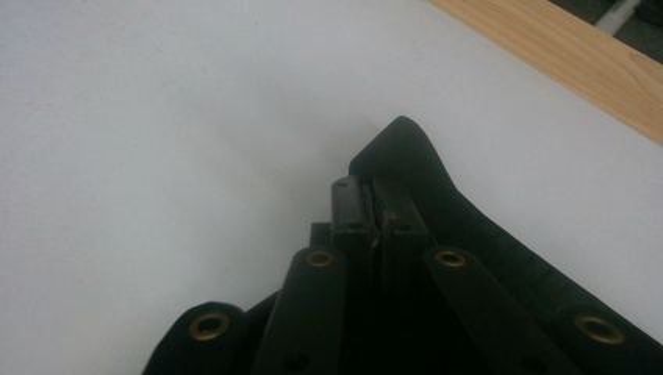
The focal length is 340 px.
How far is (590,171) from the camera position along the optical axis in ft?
0.510

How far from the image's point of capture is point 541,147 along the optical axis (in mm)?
159

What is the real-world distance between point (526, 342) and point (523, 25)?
0.243 metres

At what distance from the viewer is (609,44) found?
0.228 m

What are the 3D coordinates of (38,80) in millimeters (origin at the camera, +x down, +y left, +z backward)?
(-47, 130, -150)

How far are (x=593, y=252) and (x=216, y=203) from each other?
0.502ft

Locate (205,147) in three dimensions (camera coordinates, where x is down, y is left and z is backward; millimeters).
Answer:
(-17, 53, -143)

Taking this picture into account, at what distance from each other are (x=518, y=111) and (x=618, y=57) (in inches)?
4.86

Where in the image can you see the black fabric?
(483, 227)

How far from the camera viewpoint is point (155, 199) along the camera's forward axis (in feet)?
0.429

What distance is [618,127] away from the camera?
169mm

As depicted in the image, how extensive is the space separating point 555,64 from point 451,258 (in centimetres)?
20.7

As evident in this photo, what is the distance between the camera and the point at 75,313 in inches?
4.36

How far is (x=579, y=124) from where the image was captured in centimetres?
16.8

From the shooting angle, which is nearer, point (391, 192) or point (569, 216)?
point (391, 192)

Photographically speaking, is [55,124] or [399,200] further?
[55,124]

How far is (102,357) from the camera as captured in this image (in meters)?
0.105

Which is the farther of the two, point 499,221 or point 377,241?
point 499,221
